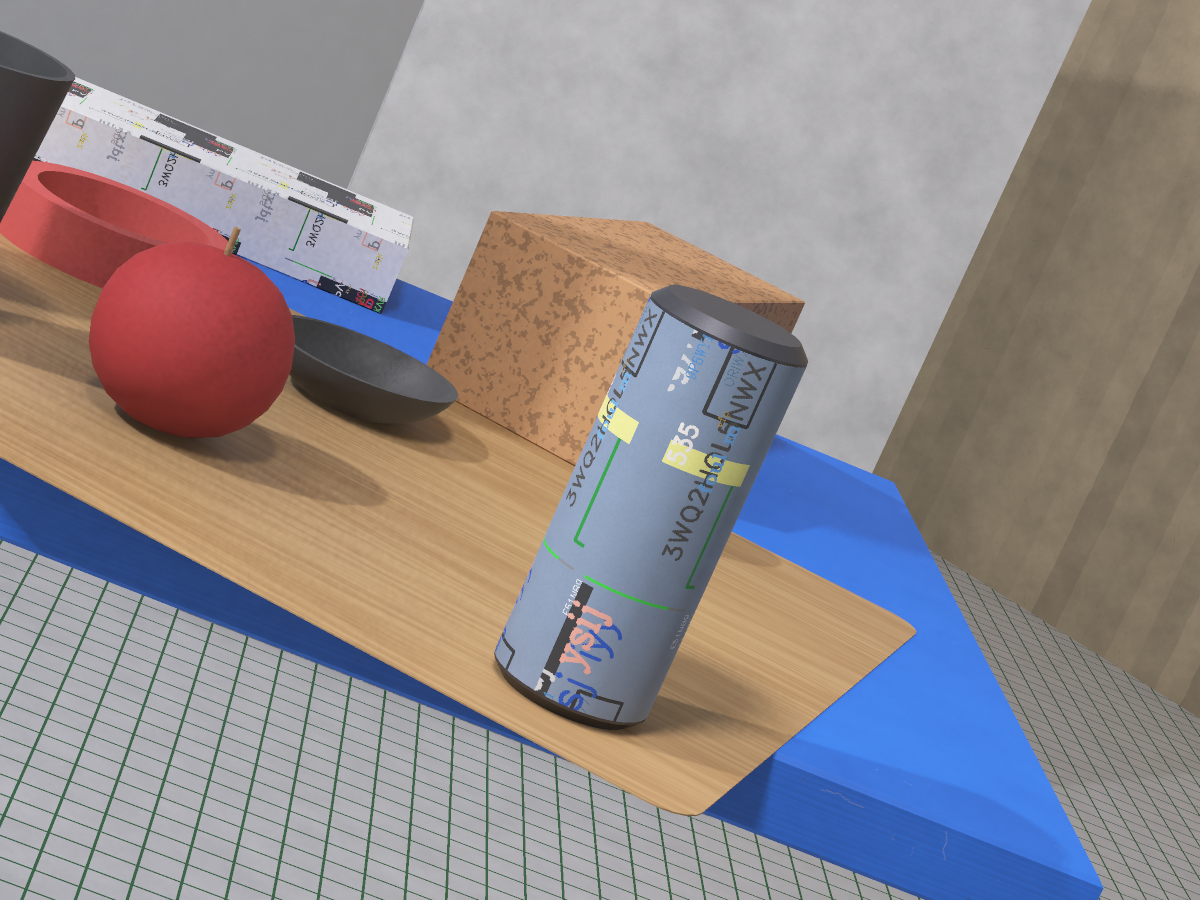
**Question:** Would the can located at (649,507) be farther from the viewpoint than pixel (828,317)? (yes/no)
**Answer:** no

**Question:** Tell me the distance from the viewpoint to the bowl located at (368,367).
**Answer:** 1.17 meters

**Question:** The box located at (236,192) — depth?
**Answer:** 1.31 meters

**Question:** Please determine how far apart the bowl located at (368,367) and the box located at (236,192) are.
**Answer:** 0.18 meters

